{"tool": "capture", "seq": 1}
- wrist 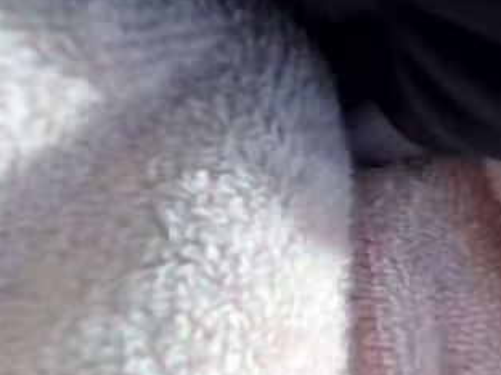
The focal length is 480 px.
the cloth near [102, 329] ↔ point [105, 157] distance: 0.026 meters
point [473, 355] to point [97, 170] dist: 0.069 meters
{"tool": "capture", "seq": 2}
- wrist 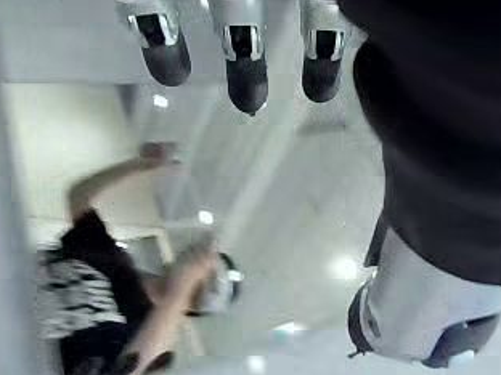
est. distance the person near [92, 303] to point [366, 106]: 0.141 meters
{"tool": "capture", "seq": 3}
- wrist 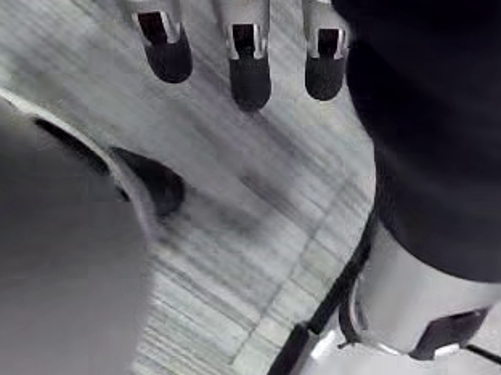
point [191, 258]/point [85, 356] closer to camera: Point [85, 356]
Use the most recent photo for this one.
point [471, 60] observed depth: 0.061 meters
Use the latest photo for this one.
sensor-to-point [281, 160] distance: 0.637 meters
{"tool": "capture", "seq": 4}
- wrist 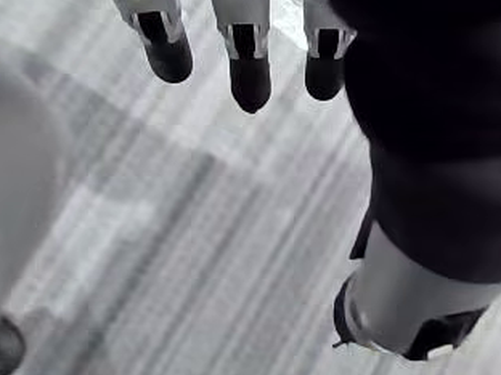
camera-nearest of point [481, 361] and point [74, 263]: Point [74, 263]
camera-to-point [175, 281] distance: 0.606 meters
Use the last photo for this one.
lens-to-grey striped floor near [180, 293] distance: 0.608 meters
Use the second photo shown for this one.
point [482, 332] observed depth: 0.112 meters
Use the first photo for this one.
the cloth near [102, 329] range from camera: 0.071 meters
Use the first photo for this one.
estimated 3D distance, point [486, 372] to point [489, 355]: 0.003 meters
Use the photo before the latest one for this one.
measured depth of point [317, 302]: 0.665 meters
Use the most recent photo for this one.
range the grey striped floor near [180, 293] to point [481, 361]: 0.470 meters
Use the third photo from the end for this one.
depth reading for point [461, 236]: 0.078 meters
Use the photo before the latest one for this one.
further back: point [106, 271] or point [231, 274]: Point [231, 274]
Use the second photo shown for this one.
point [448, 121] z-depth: 0.063 meters
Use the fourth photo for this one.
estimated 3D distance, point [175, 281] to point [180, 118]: 0.199 meters
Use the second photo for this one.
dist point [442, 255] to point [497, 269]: 0.010 meters
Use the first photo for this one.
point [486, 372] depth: 0.079 meters
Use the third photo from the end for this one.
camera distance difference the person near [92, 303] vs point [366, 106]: 0.106 meters
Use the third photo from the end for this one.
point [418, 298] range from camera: 0.103 meters
